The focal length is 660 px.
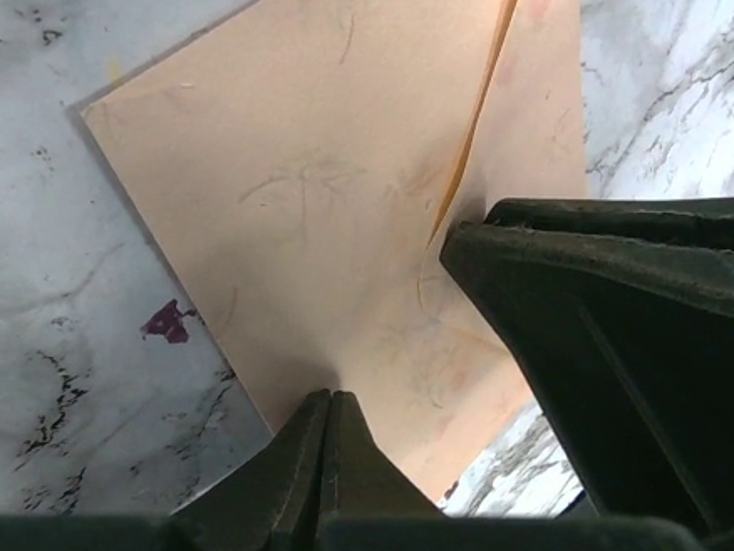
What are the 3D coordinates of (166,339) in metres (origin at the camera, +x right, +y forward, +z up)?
(-0.035, 0.115, -0.011)

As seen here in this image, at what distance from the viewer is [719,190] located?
0.273m

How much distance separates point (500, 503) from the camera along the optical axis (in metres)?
0.256

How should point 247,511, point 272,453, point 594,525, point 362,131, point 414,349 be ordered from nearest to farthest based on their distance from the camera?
point 594,525
point 247,511
point 272,453
point 362,131
point 414,349

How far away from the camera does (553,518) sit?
0.033 m

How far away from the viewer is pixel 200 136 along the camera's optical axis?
10.4 cm

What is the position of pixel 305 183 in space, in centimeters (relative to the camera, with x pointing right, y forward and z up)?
(-1.1, 12.2, 1.7)

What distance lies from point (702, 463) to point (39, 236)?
114 mm

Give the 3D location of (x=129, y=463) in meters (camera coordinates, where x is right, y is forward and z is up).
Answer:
(-0.045, 0.120, -0.035)

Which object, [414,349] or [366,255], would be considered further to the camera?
[414,349]

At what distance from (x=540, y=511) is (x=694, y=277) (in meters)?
0.217

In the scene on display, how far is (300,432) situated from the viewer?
4.40 inches

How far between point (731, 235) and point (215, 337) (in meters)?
0.097

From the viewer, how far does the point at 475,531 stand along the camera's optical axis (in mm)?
32

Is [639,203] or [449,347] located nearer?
[639,203]

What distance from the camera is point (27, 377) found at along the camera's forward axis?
0.328 feet

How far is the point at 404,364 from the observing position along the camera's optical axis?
16.5 cm

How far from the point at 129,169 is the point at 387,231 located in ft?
0.192

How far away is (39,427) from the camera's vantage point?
10.5 centimetres

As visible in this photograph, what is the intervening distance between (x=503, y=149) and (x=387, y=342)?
0.173 feet

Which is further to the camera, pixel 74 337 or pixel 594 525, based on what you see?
pixel 74 337

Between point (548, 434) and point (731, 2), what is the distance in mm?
161

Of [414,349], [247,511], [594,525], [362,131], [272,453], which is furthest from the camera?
[414,349]
